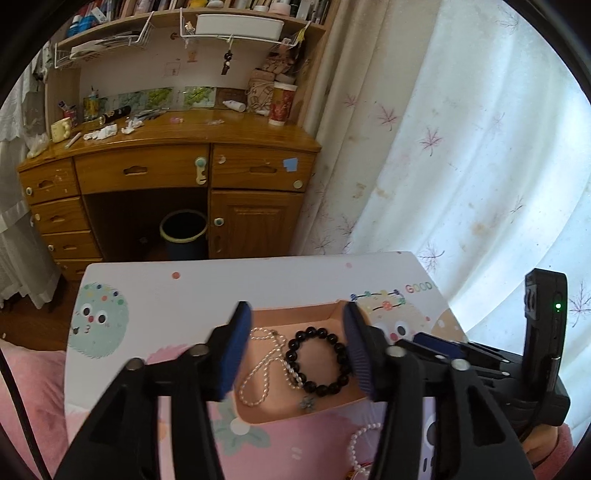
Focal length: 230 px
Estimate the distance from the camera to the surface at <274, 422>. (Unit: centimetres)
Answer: 19.9
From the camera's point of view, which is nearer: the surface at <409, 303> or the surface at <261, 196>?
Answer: surface at <409, 303>
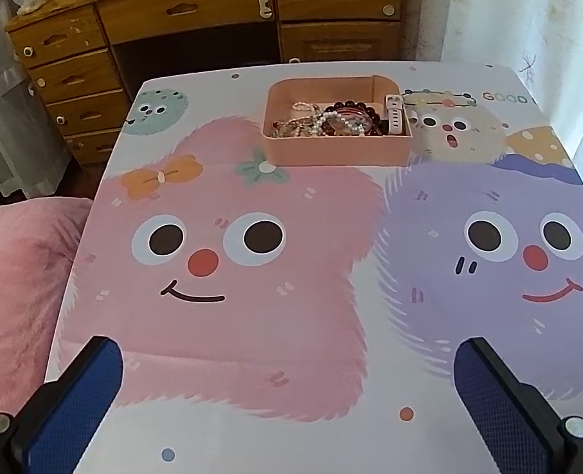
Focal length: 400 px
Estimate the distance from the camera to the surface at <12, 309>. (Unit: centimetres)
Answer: 55.7
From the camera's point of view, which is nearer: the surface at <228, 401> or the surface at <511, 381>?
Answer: surface at <511, 381>
